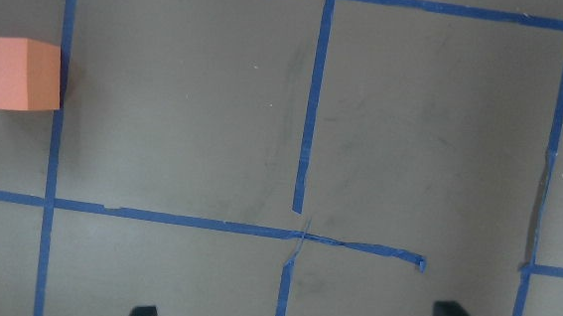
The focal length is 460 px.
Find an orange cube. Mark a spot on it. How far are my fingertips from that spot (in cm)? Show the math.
Where the fingertips would meet: pixel (292, 315), depth ≈ 16.0 cm
Orange cube: pixel (5, 73), depth ≈ 38.5 cm
Forward = object depth - fingertip depth = 38.5 - 16.0 = 22.5 cm
Right of the fingertips ≈ -22.3 cm
Down from the fingertips ≈ -12.2 cm
Total distance = √(forward² + right² + down²) = √(22.5² + (-22.3)² + (-12.2)²) = 33.9 cm
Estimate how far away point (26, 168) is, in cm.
45.5
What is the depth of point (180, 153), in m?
0.452
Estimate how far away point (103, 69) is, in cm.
44.4
